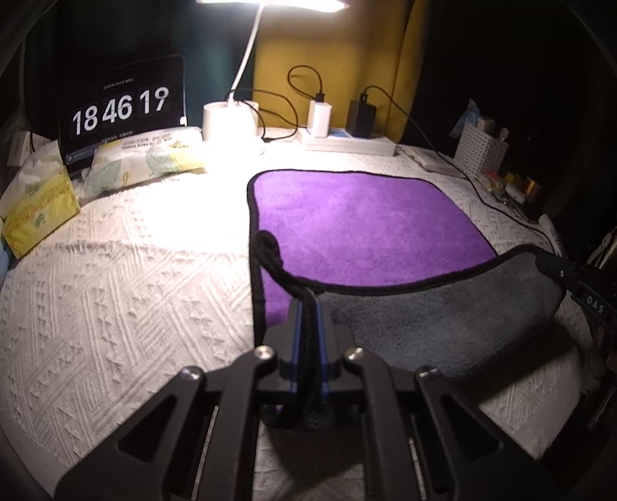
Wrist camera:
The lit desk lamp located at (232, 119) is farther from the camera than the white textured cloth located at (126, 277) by 16.5 cm.
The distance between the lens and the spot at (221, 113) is 30.7 cm.
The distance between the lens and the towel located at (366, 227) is 23.5 cm.
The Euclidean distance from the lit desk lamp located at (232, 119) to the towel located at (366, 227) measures 26.9 cm.
